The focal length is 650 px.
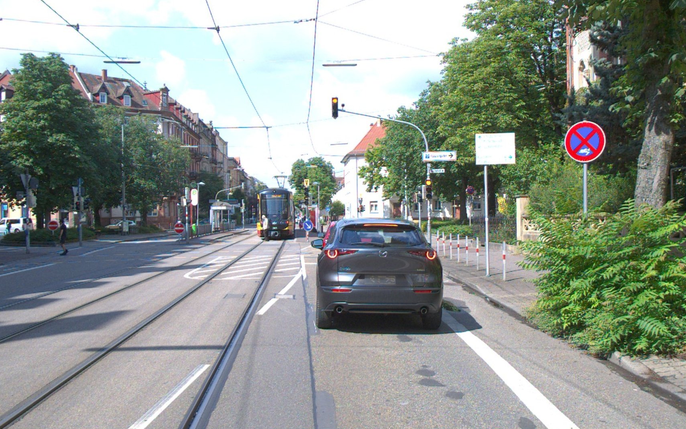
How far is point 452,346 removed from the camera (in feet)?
26.0

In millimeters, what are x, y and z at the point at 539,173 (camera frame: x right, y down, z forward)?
(7066, -1425, 23314)

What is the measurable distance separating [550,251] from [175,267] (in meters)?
14.7

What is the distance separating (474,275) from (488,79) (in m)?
19.0

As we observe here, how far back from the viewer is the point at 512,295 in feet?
44.0

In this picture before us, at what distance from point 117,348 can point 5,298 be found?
7369 millimetres

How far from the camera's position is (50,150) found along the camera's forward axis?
49599 millimetres

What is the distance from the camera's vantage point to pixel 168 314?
1051cm

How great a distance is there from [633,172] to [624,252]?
38.4 ft

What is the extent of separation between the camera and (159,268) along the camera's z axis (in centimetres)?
2059

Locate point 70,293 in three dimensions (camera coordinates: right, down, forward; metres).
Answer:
(-5.84, 1.62, 14.04)

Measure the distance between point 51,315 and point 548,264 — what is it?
25.9 feet

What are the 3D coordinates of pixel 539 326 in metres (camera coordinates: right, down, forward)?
(3.02, 1.64, 9.96)

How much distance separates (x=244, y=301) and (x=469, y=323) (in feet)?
14.0

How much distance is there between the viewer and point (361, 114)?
28570 millimetres

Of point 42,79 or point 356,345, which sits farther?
point 42,79

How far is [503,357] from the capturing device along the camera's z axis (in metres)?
7.44

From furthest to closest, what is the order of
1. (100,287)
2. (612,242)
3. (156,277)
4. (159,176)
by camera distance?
(159,176) > (156,277) > (100,287) > (612,242)

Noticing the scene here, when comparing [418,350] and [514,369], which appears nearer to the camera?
[514,369]

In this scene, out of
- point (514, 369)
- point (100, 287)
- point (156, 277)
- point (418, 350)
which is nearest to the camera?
point (514, 369)

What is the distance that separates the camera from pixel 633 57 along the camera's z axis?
871 centimetres

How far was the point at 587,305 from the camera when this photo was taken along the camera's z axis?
333 inches
